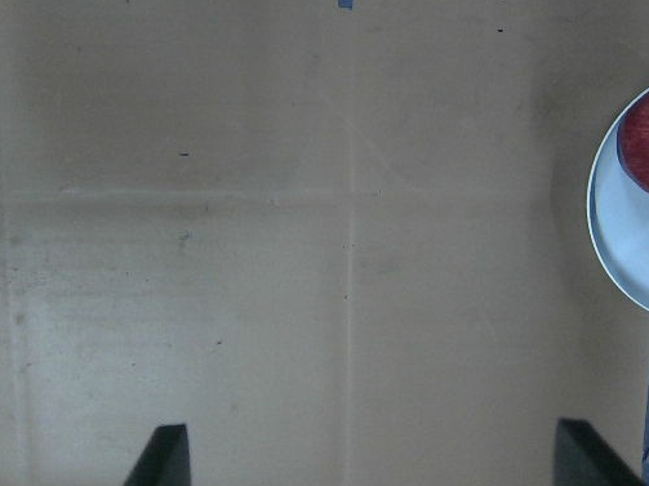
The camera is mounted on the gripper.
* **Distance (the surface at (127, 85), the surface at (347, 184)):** 0.17 m
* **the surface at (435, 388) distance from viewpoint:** 0.45 m
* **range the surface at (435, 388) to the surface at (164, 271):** 0.22 m
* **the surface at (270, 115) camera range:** 0.42 m
